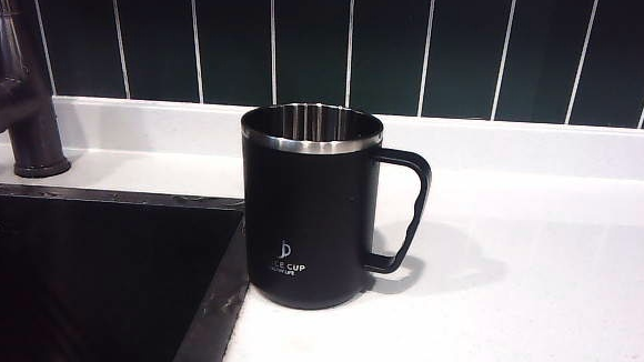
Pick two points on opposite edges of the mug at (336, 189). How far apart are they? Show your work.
Real span ≈ 12.8 cm
Edge pixels: (334, 106), (341, 302)
Span in pixels = sqrt((341 - 334)^2 + (302 - 106)^2) = 196 px
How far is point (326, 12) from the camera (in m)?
0.494
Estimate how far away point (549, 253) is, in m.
0.401
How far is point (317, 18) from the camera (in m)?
0.496
